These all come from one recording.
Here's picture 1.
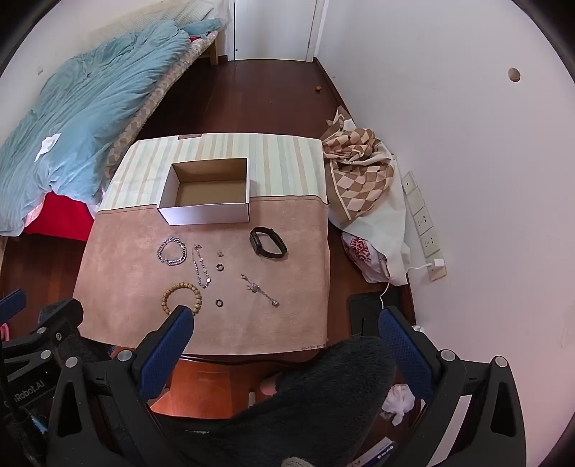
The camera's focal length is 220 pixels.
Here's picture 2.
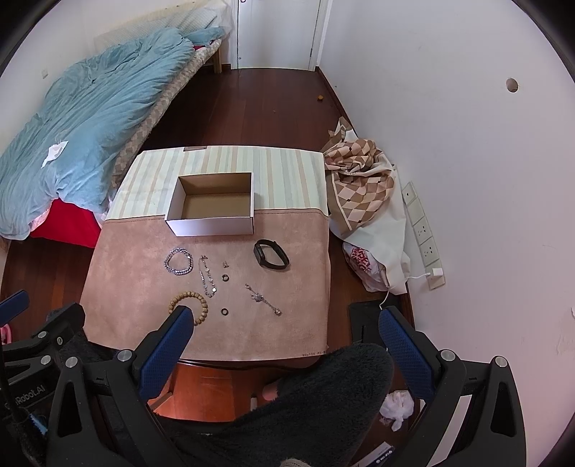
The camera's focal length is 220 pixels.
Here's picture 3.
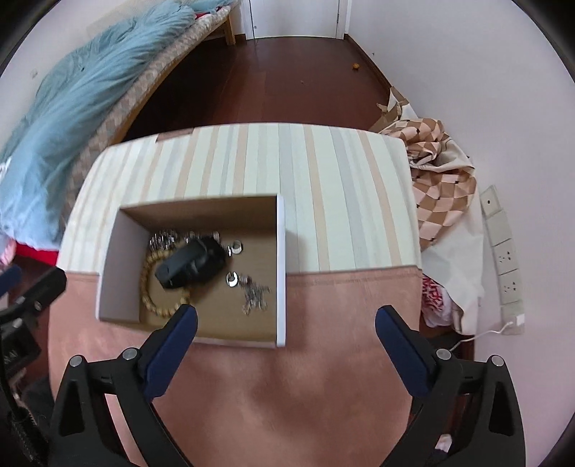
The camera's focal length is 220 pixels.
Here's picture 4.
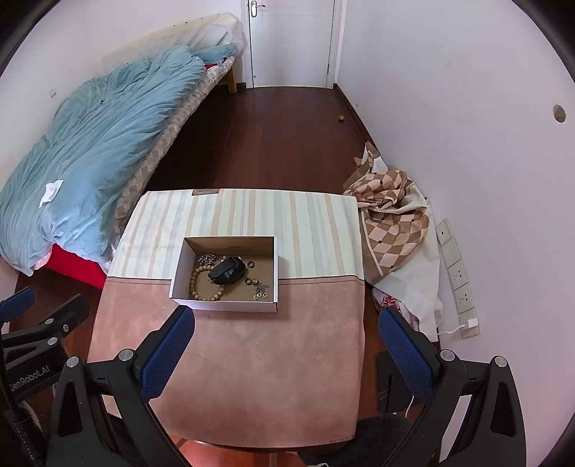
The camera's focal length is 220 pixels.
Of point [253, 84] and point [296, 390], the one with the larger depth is point [253, 84].
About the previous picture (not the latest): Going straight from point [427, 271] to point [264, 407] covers 542 mm.
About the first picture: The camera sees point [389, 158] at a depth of 775 mm.
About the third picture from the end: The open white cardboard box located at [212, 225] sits 430 mm from the camera.
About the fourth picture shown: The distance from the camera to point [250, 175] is 1211 mm.
